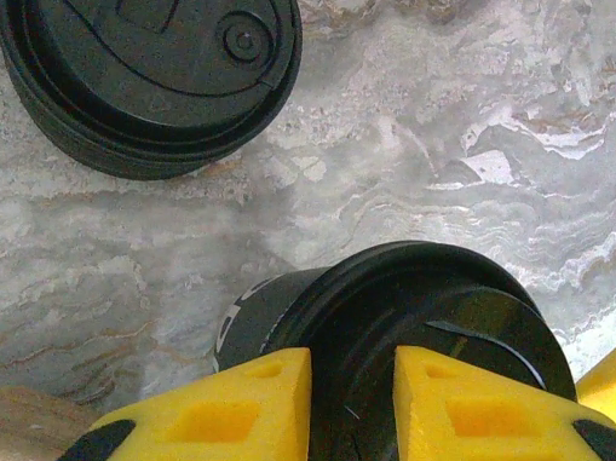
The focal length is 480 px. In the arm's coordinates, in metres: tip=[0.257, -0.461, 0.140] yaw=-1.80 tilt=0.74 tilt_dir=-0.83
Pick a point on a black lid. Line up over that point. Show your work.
Black lid: at (149, 23)
Going straight down, the gripper lands at: (351, 375)
Offset right in the picture ≈ -0.038 m
Offset up in the picture ≈ 0.089 m
Picture right, in the arm's axes = (cos(yaw), sin(yaw)) = (cos(-1.80), sin(-1.80)) = (-0.227, -0.974)
Picture up, in the arm's axes = (-sin(yaw), cos(yaw)) = (0.974, -0.227)
Move = offset right × picture right + offset up × picture up = -0.038 × (-0.227, -0.974) + 0.089 × (0.974, -0.227) = (0.095, 0.017) m
Target = tip + move = (0.257, -0.461) + (0.095, 0.017) = (0.352, -0.444) m
Length of the move = √(0.095² + 0.017²) = 0.097 m
Lined up already (within 0.02 m)? 0.097 ≥ 0.02, so no
